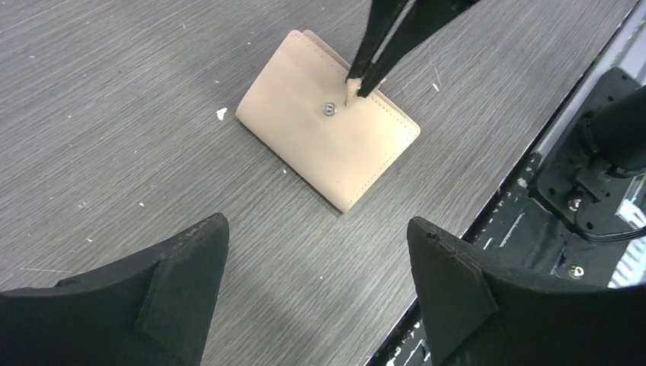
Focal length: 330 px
Estimate the camera's range to the spot at pixel (x=606, y=184). Give it in metres.

Its depth is about 0.283 meters.

Estimate the camera's range to the spot at pixel (x=274, y=69). Give it in metres.

Its depth is about 0.214 meters.

Estimate the camera's range to the spot at pixel (x=473, y=278). Give it in metres.

Its depth is about 0.085 meters.

Estimate the camera's range to the spot at pixel (x=559, y=280). Give it in metres.

Its depth is about 0.076 meters.

Estimate the camera's range to the spot at pixel (x=327, y=259). Give it in metres.

Its depth is about 0.222 meters.

Estimate the camera's range to the spot at pixel (x=443, y=54). Give it in metres.

Its depth is about 0.305 meters.

does the spot at pixel (x=106, y=180) exceed 0.13 meters in distance from the camera
(Y/N)

Y

